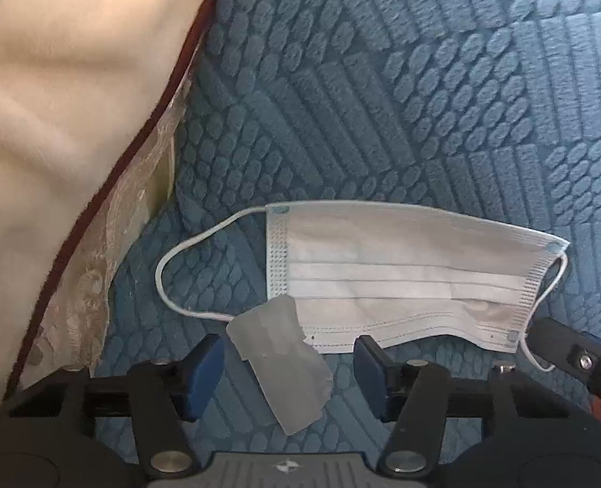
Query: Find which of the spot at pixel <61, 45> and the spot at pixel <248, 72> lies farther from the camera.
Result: It's the spot at pixel <248, 72>.
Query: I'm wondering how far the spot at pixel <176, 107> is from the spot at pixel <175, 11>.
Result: Around 0.050 m, point to point.
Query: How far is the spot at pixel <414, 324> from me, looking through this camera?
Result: Estimated at 0.223 m.
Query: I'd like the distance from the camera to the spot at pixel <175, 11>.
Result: Close to 0.112 m.
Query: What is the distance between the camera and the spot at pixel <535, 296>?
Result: That's 0.224 m.
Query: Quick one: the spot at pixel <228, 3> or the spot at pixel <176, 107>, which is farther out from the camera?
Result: Farther: the spot at pixel <176, 107>
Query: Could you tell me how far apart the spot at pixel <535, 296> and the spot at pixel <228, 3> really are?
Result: Around 0.238 m, point to point.
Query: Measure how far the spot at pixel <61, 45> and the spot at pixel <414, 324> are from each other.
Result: ~0.216 m
